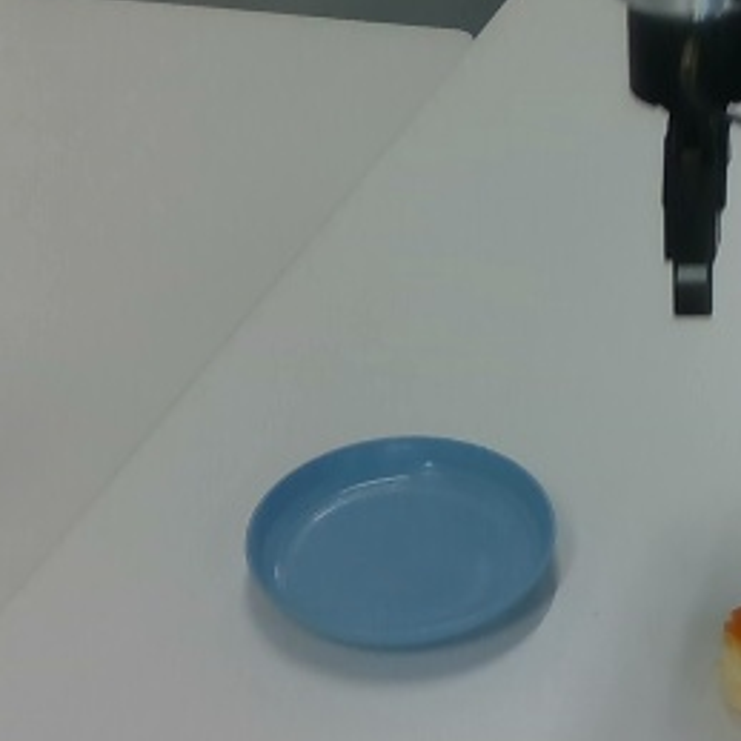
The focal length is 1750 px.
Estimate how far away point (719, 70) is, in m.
0.909
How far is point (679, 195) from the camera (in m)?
0.911
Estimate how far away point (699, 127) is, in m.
0.924
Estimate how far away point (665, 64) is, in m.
0.913
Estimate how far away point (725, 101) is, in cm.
91.9
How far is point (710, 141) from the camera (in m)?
0.927
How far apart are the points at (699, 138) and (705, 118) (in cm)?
1.2
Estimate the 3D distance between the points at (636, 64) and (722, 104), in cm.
5.1
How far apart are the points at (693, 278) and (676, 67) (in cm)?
11.5
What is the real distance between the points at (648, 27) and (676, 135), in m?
0.059
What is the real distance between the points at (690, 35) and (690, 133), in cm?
5.2
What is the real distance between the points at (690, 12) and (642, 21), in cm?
3.1
